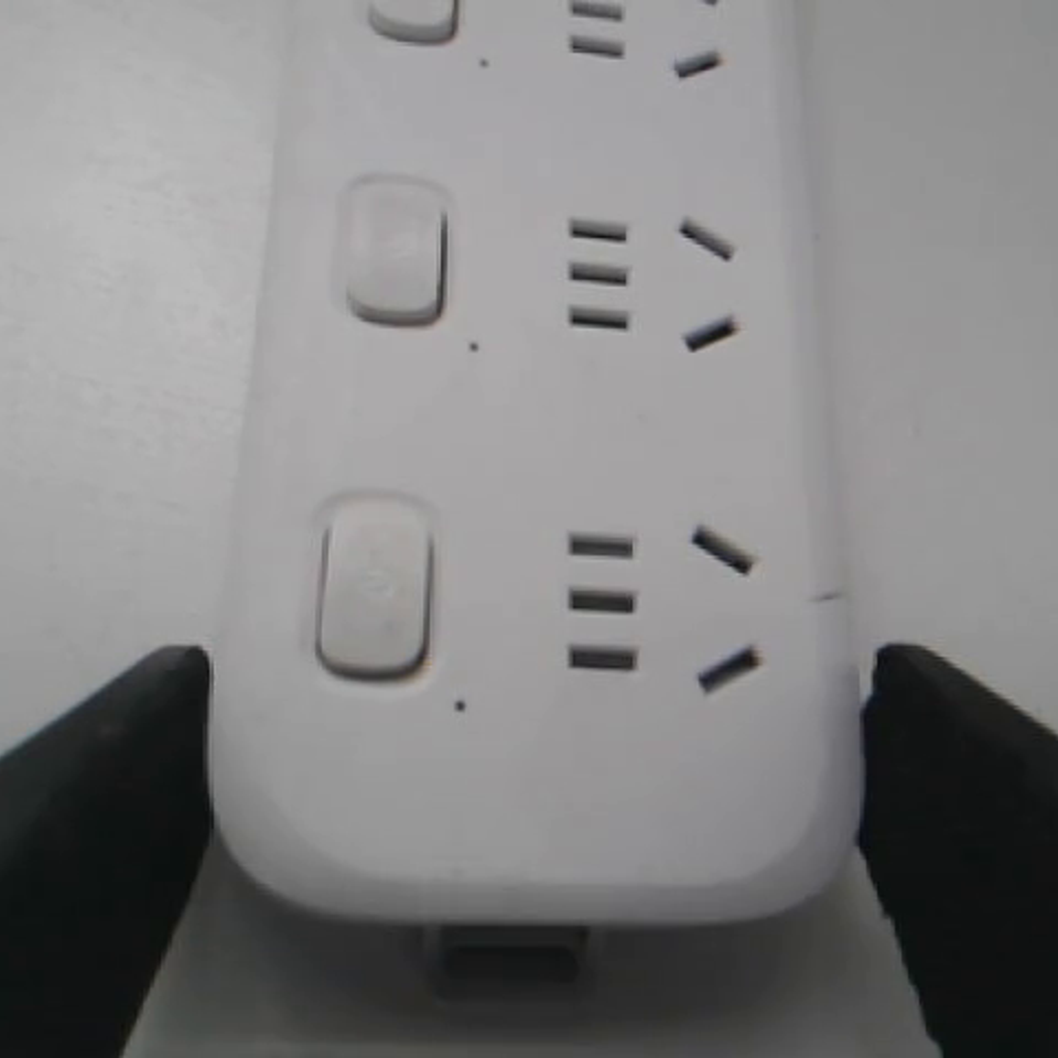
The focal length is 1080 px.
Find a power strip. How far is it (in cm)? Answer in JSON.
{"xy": [541, 677], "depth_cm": 11.6}
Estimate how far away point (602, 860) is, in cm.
11.1
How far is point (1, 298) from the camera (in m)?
0.150
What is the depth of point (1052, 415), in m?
0.171
